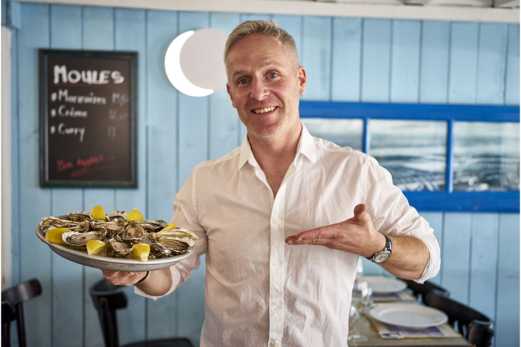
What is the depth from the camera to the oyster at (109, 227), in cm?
87.9
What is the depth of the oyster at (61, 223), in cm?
89.4
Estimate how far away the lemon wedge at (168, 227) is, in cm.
94.0
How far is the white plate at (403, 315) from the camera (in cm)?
185.5
